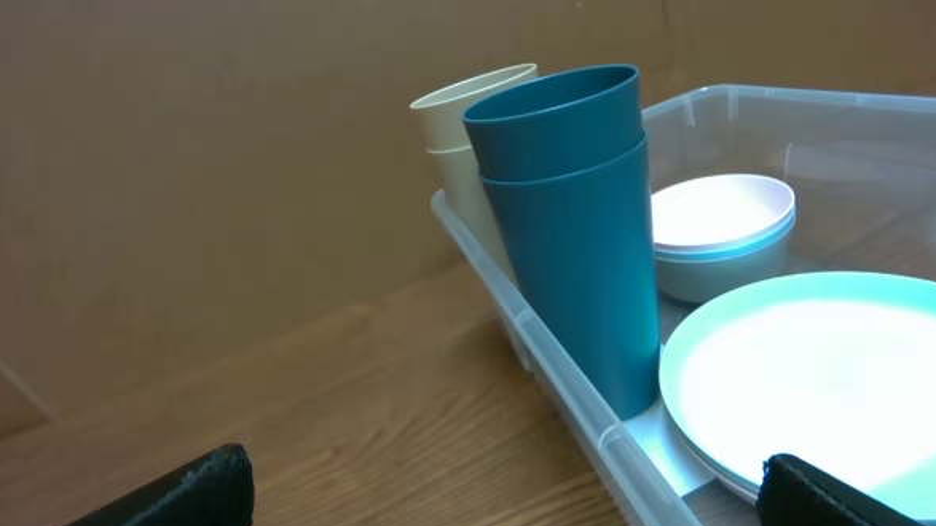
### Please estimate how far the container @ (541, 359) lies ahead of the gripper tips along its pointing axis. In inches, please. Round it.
Roughly 4 inches ahead of the tips.

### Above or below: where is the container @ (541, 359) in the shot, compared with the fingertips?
The container @ (541, 359) appears above the fingertips in the shot.

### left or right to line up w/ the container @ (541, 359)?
The answer is right.

